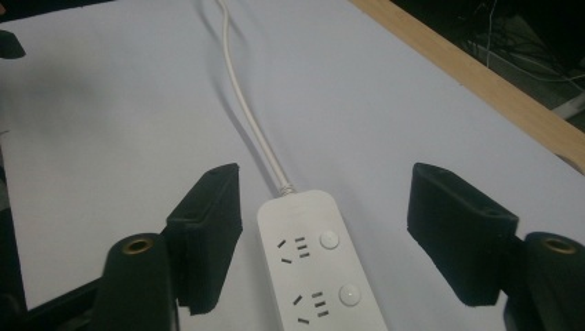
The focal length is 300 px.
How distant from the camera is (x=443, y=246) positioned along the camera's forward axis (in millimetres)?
79

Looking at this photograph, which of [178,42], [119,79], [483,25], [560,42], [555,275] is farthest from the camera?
[483,25]

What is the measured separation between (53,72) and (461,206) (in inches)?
17.64

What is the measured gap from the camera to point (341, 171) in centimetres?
30.0

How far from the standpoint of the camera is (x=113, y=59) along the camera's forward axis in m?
0.374

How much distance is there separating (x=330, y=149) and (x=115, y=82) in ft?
0.871

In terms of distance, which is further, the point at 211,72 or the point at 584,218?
the point at 211,72

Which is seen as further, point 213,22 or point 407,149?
point 213,22

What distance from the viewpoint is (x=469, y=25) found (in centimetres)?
165.2

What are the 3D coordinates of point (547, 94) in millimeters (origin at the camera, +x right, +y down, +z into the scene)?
(1233, -347, 1432)

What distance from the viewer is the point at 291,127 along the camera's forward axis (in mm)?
329

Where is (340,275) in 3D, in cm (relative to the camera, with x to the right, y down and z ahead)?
(3.5, 7.7, 21.1)

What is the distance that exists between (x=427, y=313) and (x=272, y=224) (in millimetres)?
139

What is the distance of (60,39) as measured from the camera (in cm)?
38.9

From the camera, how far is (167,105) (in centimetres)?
33.7

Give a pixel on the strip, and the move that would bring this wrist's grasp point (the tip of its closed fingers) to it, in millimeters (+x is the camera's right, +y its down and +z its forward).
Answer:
(318,275), offset (10, 68, 98)

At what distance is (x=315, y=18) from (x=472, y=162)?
30.3 cm

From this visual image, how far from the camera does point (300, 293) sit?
0.203 m
